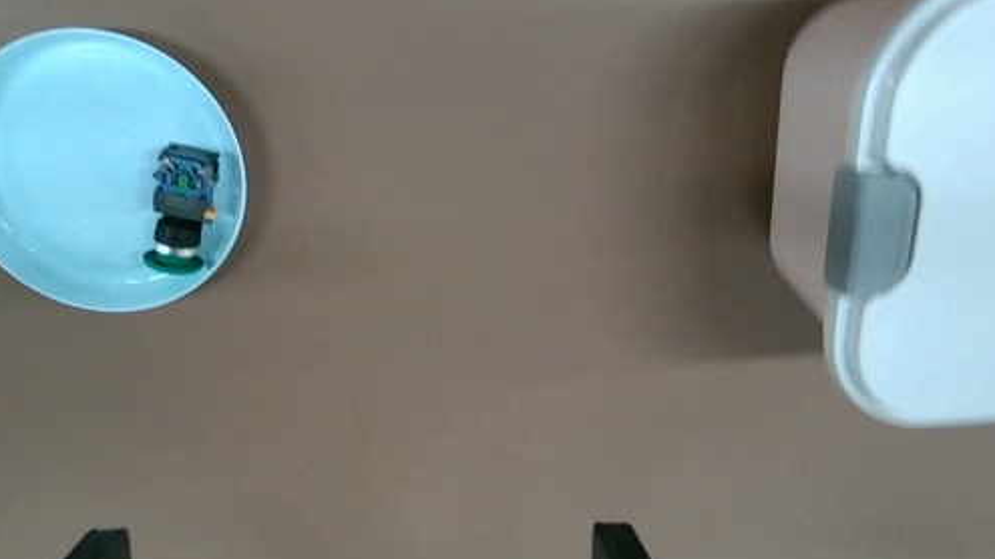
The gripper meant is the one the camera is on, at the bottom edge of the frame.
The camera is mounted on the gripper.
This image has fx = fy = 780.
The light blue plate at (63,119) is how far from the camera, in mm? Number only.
490
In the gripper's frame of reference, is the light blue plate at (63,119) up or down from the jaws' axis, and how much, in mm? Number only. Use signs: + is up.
112
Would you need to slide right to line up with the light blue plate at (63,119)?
No
